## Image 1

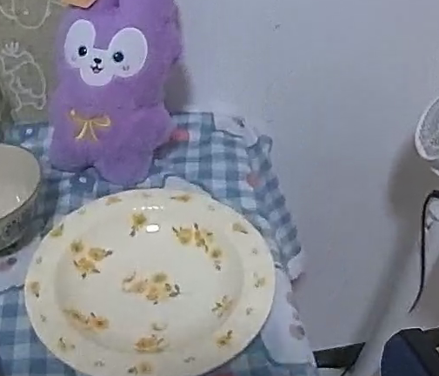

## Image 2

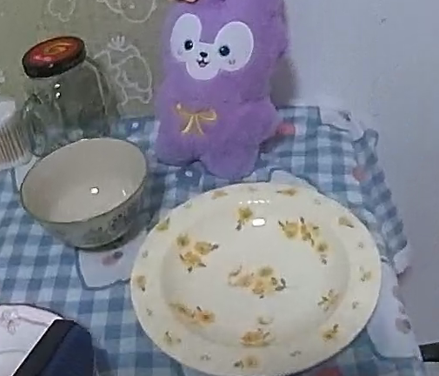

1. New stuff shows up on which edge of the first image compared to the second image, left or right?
right
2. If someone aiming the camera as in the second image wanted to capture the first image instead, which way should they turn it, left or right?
right
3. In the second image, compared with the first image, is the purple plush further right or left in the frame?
right
